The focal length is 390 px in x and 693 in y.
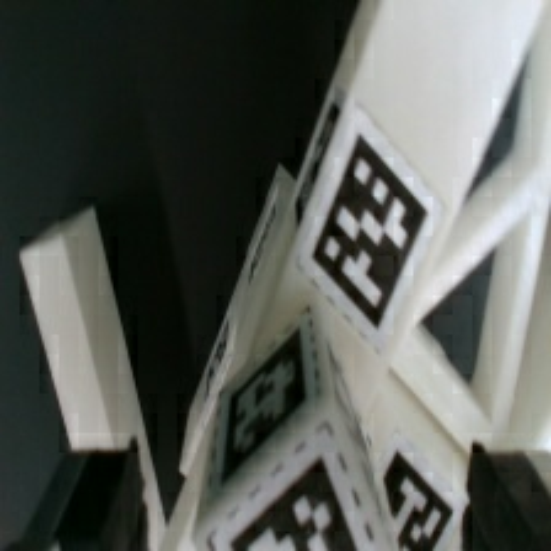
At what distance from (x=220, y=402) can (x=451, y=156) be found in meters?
0.064

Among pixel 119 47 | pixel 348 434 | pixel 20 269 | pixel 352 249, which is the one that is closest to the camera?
pixel 348 434

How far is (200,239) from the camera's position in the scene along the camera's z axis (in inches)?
8.00

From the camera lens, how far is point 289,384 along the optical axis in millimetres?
82

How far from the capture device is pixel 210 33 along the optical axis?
0.607ft

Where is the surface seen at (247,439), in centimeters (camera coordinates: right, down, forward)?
(-0.7, 1.9, 8.0)

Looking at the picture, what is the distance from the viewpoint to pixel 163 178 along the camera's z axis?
19.8cm

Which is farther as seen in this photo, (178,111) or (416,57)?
(178,111)

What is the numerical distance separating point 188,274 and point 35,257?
0.069 m

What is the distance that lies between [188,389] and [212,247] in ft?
0.164

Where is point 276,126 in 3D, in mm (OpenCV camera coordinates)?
(-1, -40, 192)

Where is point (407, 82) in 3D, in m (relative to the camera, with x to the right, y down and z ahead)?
(0.029, -0.024, 0.089)

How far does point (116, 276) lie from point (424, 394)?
0.162 meters

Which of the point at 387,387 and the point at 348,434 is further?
the point at 387,387

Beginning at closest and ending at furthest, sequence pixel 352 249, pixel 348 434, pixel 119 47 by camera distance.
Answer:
pixel 348 434
pixel 352 249
pixel 119 47

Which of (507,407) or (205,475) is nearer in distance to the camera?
(205,475)

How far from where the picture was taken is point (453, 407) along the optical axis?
11.2 centimetres

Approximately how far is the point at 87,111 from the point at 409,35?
0.164 metres

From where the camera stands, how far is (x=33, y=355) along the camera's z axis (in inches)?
8.53

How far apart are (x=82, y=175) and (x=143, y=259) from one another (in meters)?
0.038

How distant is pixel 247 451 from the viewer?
0.077 m

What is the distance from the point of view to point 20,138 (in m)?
0.196

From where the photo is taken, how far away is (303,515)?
7.2 cm
